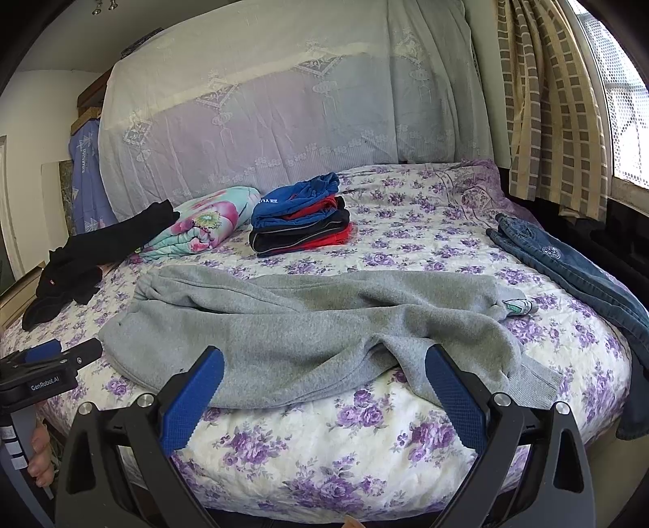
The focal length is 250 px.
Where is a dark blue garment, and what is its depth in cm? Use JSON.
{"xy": [284, 200], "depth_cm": 63.7}
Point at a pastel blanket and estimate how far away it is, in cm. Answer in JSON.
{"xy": [208, 219], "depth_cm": 68.0}
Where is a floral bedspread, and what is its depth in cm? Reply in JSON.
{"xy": [375, 451], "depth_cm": 17.3}
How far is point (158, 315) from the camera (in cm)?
33.9
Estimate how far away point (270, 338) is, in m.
0.265
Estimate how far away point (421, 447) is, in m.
0.169
